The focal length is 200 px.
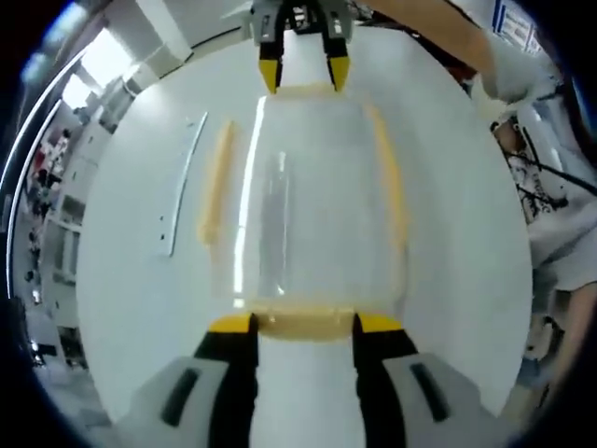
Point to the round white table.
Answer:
(131,308)

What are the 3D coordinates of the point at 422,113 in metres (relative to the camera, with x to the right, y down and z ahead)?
(0.197, -0.182, 0.243)

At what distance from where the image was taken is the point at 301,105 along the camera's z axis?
0.280 meters

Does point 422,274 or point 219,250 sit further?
point 219,250

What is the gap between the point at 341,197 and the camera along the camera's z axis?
0.220 metres

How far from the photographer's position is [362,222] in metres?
0.208

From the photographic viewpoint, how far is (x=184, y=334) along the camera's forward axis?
205mm

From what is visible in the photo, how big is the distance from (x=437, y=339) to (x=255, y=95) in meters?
0.477

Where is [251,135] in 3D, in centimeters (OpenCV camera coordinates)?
(-8.0, -13.7, 27.8)

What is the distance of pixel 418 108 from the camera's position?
0.810ft

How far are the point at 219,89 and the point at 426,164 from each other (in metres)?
0.451

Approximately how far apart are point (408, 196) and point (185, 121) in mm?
449

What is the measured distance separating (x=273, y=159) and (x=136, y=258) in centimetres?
29.9

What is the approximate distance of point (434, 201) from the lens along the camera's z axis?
0.202 metres

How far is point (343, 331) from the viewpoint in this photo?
0.348 ft

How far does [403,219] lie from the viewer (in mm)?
203

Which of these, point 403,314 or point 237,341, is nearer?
point 237,341

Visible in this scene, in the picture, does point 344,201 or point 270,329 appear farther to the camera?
point 344,201
